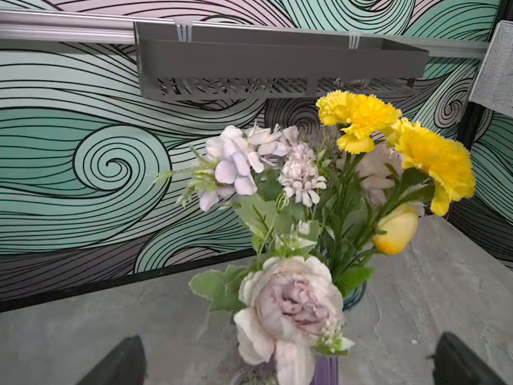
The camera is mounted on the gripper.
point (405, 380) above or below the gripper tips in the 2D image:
Below.
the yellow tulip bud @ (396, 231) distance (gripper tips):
208 mm.
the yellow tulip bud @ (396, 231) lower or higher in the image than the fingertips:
Higher.
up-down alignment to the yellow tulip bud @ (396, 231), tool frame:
Down by 93 mm.
